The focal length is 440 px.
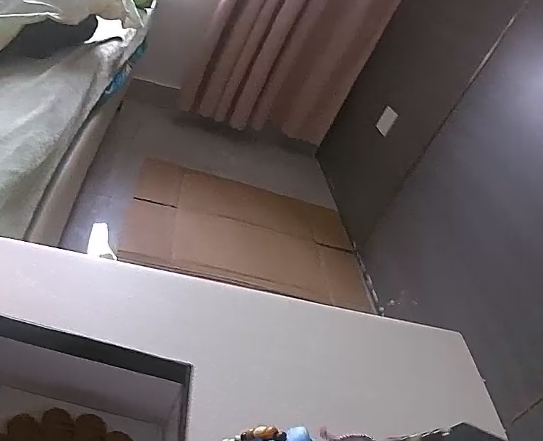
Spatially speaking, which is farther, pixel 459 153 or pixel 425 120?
pixel 425 120

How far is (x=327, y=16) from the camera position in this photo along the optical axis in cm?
146.7

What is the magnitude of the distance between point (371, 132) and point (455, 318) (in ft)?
2.60

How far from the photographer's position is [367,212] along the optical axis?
134.2 centimetres

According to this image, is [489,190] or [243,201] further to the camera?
[243,201]

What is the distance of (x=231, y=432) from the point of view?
0.746ft

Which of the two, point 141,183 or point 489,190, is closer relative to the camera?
point 489,190

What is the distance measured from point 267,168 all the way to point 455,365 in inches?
50.88

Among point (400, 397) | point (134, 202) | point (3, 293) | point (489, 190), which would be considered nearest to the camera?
point (3, 293)

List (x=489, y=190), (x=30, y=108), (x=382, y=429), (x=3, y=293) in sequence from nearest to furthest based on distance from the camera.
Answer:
(x=3, y=293) < (x=382, y=429) < (x=30, y=108) < (x=489, y=190)

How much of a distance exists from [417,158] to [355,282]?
1.289 feet

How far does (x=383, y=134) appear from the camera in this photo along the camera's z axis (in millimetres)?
1375

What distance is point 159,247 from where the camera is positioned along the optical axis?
3.375 ft

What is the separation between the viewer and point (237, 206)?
1.30 metres

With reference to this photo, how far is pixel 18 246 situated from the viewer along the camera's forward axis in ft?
0.92

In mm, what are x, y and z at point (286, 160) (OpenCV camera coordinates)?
(56, -239, 1722)

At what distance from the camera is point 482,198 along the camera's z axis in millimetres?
887

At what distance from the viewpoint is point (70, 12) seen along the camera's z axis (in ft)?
2.02

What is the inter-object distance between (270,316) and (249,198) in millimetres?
1063

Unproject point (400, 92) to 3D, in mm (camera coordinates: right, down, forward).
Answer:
(402, -435, 1352)

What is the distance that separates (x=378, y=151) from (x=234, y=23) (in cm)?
67.9

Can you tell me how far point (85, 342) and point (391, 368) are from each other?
23.8 centimetres

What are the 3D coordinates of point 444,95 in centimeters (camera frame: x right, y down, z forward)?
(46.2, -37.2, 112.7)
